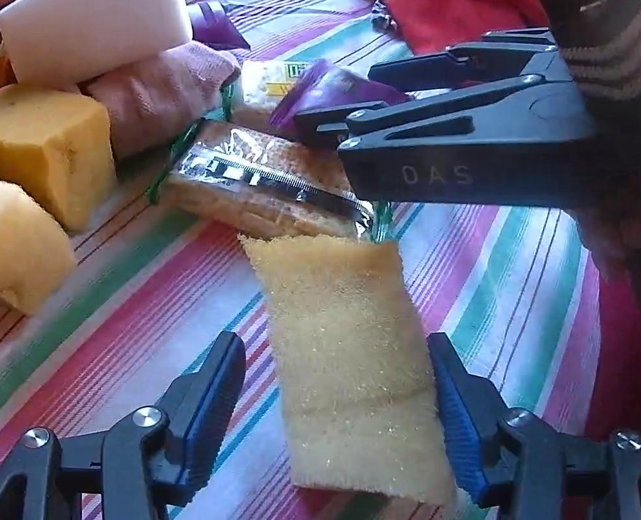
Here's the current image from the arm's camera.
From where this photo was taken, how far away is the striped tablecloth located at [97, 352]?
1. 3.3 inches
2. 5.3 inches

2

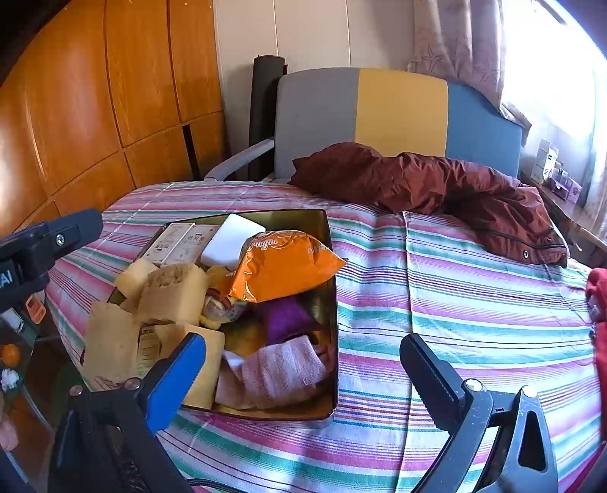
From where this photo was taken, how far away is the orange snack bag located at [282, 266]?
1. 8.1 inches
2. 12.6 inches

1

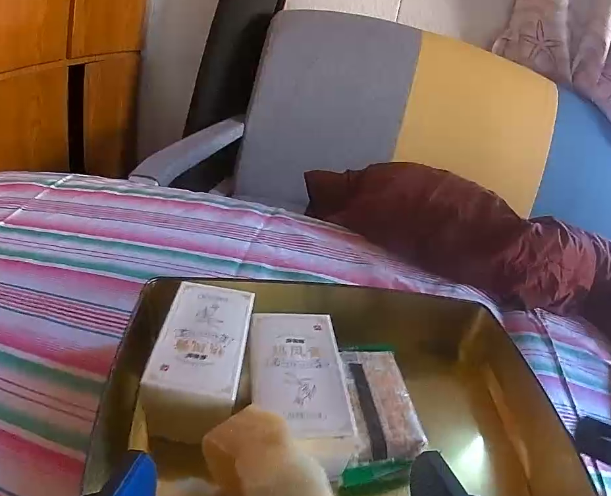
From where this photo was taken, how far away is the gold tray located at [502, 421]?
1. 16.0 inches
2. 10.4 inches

2

